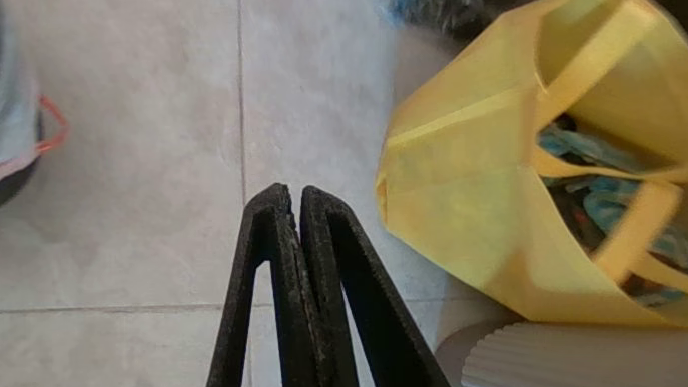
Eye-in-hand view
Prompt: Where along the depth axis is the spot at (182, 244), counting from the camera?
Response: approx. 0.700 meters

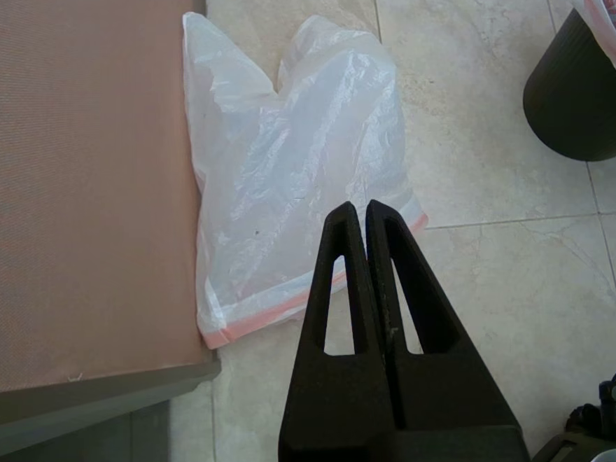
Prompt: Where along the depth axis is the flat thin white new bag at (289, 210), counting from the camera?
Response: approx. 0.583 meters

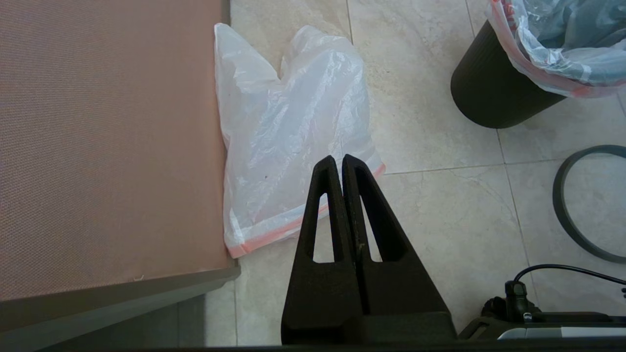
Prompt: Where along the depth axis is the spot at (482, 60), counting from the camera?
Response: approx. 0.614 meters

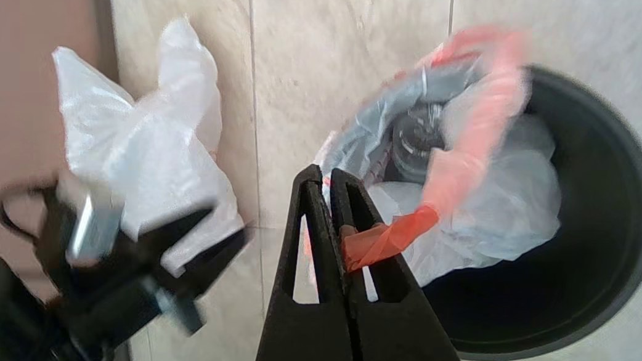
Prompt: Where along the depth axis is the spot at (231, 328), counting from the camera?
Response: approx. 0.774 meters

